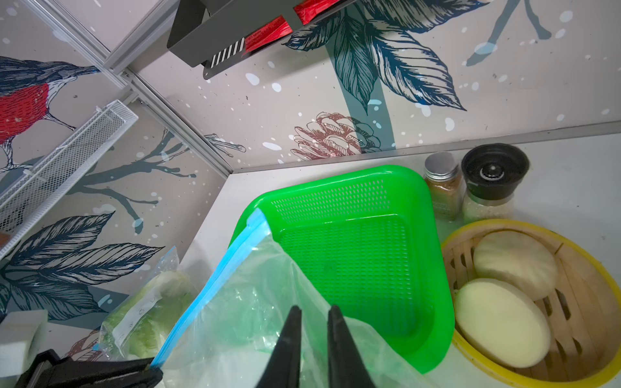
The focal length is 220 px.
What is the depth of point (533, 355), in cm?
20.5
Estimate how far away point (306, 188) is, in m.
0.43
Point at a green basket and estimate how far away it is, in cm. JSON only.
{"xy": [352, 224], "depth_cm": 45.0}
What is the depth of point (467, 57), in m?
0.37
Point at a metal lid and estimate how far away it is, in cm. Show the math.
Pixel: (441, 165)
Endpoints: (441, 152), (441, 181)
Span in pixels = 181 - 152 = 29 px
True span ≈ 4.0 cm
Distance from the camera = focal length * true span / span in pixels = 220 * 4.0 / 29 = 30.3 cm
